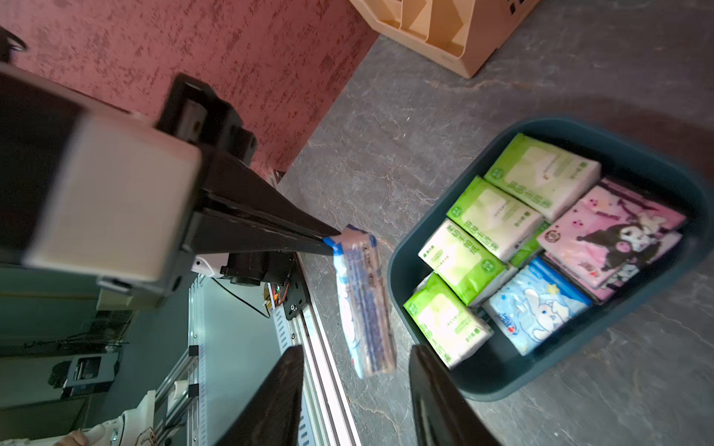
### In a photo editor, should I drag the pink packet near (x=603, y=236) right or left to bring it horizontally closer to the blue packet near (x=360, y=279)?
Left

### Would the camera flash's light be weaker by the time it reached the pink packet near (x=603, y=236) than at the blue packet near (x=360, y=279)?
Yes

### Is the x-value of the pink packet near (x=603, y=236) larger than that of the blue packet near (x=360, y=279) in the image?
Yes

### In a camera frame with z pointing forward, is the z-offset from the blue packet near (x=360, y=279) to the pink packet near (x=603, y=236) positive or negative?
Positive

